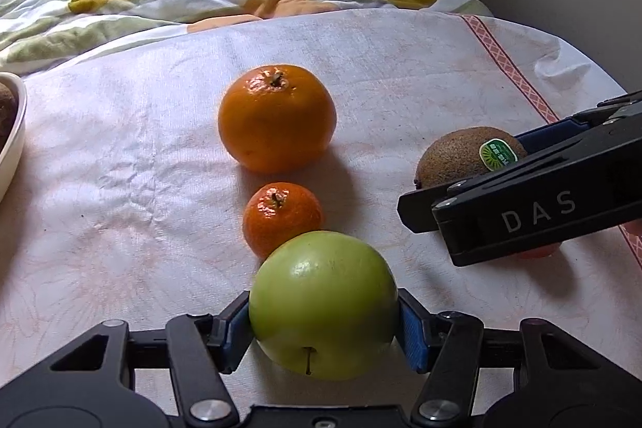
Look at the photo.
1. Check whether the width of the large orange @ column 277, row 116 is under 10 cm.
yes
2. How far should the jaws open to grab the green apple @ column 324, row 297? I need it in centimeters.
4.9 cm
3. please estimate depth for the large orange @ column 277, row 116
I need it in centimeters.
17.7 cm
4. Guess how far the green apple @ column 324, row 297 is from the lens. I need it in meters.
0.113 m
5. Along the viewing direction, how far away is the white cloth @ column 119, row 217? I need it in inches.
7.4 in
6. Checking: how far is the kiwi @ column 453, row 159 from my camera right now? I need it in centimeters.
17.9 cm
